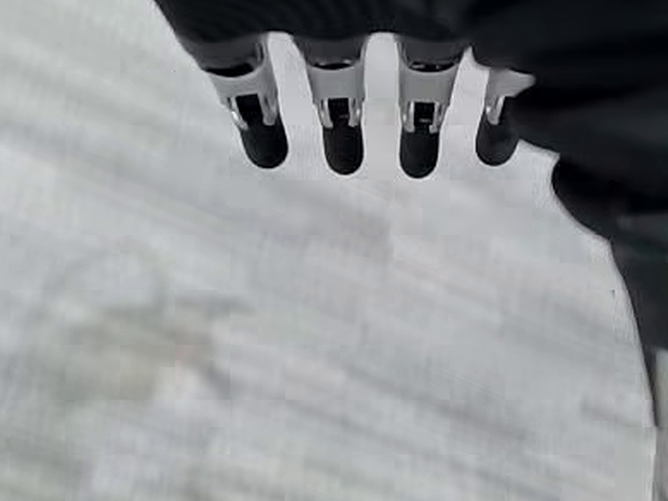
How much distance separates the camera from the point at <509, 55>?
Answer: 0.065 m
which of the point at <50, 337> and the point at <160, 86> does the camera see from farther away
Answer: the point at <160, 86>
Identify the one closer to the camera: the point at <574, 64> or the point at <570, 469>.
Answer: the point at <574, 64>
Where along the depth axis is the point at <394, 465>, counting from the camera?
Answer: 0.632 m
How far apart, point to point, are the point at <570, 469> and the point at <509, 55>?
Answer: 0.730 m
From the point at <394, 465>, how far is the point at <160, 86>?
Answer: 0.552 m
